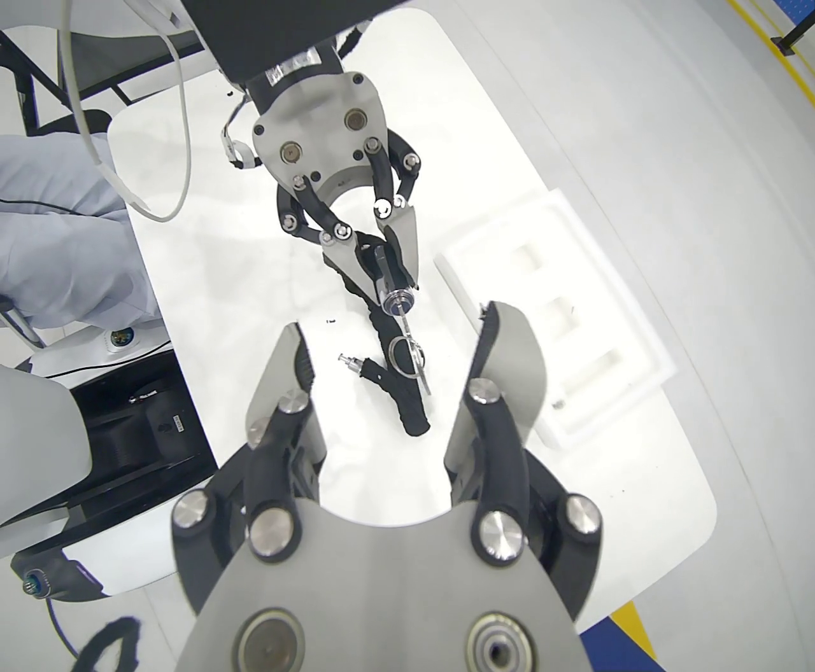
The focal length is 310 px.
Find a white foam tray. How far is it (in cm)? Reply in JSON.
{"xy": [533, 258], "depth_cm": 42.2}
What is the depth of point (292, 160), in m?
0.169
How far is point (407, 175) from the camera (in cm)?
18.2
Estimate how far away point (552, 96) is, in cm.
123.2
